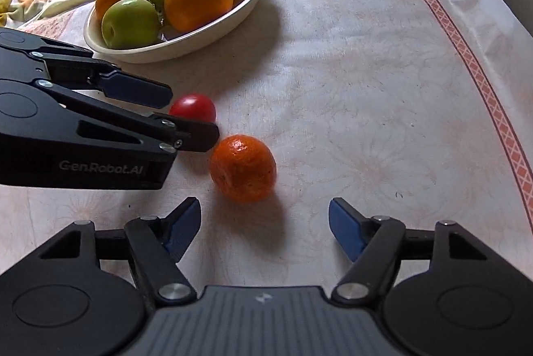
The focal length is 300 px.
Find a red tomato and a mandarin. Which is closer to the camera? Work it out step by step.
Red tomato: at (191, 105), depth ≈ 19.4 cm
Mandarin: at (241, 164), depth ≈ 15.9 cm
Compare the depths: 15.9 < 19.4
Closer to the camera: mandarin
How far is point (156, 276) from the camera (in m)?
0.063
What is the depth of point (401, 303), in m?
0.050
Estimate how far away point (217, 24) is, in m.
0.226
